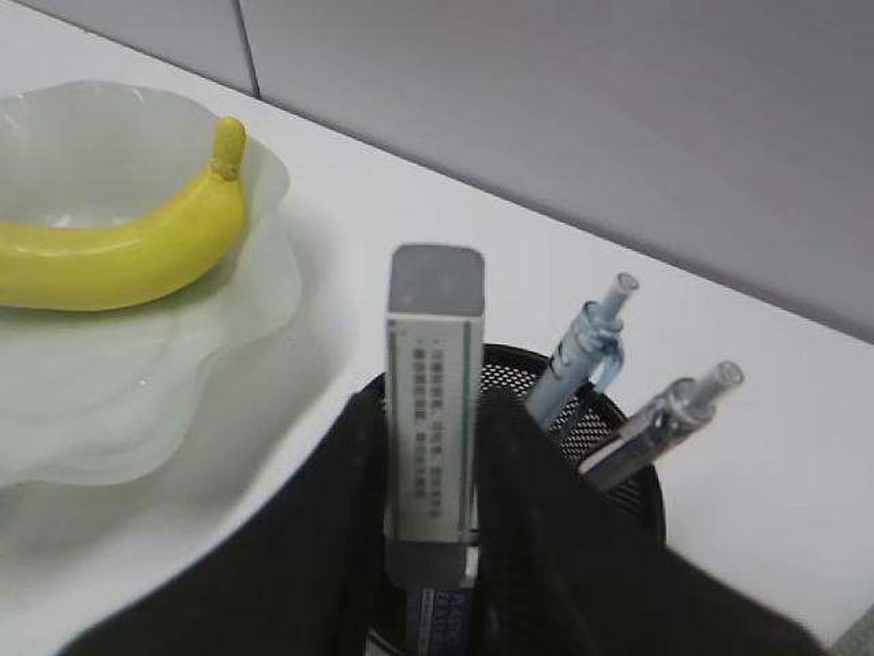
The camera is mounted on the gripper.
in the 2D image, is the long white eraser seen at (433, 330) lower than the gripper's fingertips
no
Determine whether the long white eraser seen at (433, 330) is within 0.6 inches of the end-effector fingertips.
no
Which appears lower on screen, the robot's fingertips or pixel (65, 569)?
pixel (65, 569)
